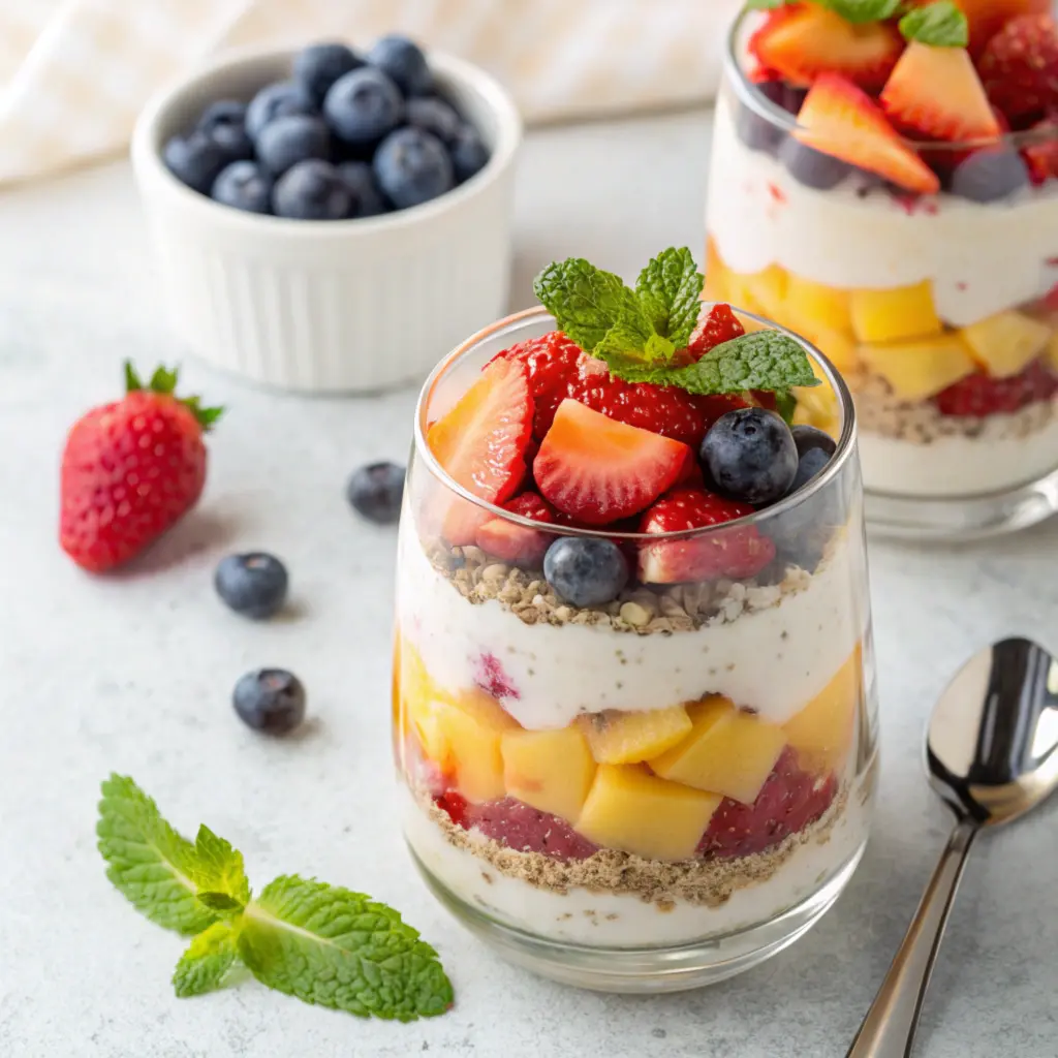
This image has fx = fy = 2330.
greater longest dimension the mint sprig on table seen at <265, 924> vs the strawberry slice seen at <484, 444> - The mint sprig on table
width (the layered dessert in glass seen at <631, 636>) - 0.075 m
the layered dessert in glass seen at <631, 636> measured length - 0.113 m
